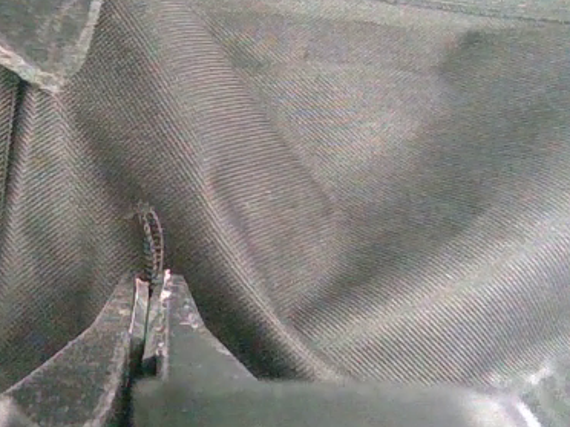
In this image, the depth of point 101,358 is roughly 0.090 metres.
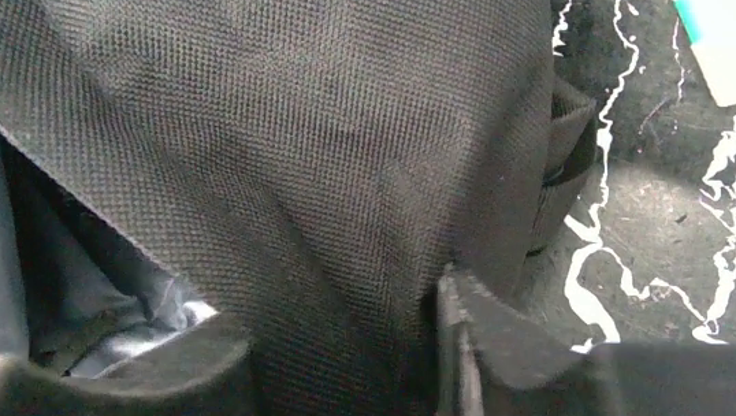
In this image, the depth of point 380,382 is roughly 0.122 metres.
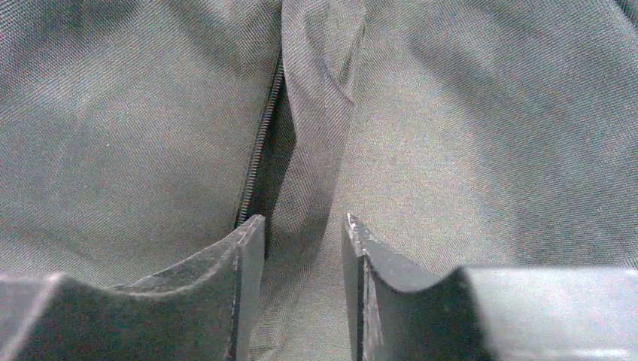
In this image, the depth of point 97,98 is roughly 0.155 metres.
